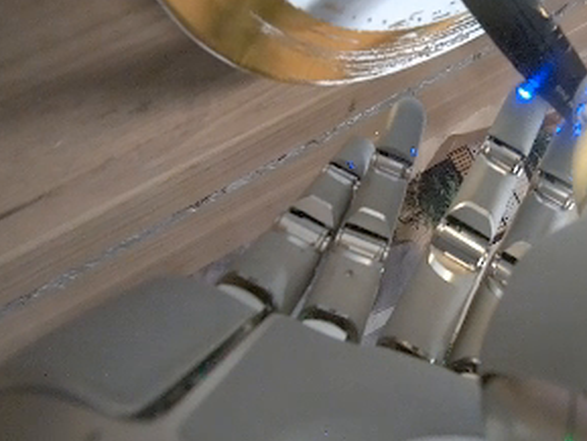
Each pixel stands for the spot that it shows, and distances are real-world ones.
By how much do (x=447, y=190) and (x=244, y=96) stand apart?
412 mm

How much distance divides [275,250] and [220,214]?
0.914ft

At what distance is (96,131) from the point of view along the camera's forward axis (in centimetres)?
18.4

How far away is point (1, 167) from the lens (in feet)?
0.59

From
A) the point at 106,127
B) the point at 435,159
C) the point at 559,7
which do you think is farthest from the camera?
the point at 435,159

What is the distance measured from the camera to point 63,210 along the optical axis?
0.24 metres

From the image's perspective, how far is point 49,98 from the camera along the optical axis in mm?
157

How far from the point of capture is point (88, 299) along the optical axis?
42.1cm

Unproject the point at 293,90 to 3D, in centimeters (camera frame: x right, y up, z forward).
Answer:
(0.3, 5.7, 22.8)

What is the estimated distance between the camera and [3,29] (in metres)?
0.13

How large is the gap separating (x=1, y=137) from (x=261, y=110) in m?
0.10

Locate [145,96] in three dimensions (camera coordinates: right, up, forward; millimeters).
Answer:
(-46, 38, 177)

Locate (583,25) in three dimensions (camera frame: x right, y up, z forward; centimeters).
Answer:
(30.1, 19.4, 41.6)

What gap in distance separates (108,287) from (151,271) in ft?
0.12

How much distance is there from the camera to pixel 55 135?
17.5 cm

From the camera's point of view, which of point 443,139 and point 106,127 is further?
point 443,139

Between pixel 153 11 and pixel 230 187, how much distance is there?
190 millimetres

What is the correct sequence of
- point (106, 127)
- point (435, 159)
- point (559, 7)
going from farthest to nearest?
point (435, 159)
point (559, 7)
point (106, 127)

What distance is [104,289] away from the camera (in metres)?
0.42

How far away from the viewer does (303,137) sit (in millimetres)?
301

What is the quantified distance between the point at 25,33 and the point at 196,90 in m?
0.06

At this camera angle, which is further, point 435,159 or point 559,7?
point 435,159
